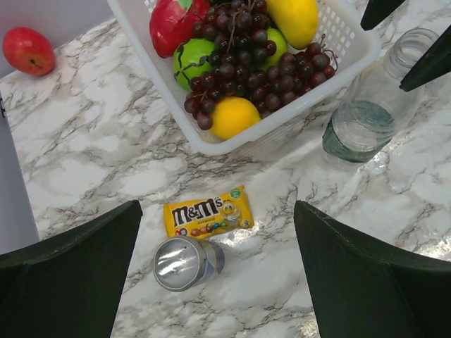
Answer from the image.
Picture a shutter sliding down over the image from the top. Which gets covered first: the bottle at [375, 109] or the yellow candy pack?
the bottle
Suppose the yellow candy pack and the bottle at [375, 109] were aligned directly in front of the lens, one behind the other. Which would hide the other, the yellow candy pack or the bottle at [375, 109]?
the bottle
If the robot pushed the yellow candy pack sideways toward the bottle at [375, 109], would it push to the right or left, as seen by the camera?
right
If the arm must grab whichever item is horizontally nearer the left edge of the image, which does it take, the yellow candy pack or the bottle at [375, 109]?
the yellow candy pack
Tearing strips off a print of this image starting at its top, which of the bottle at [375, 109] or the yellow candy pack is torn away first?
the bottle
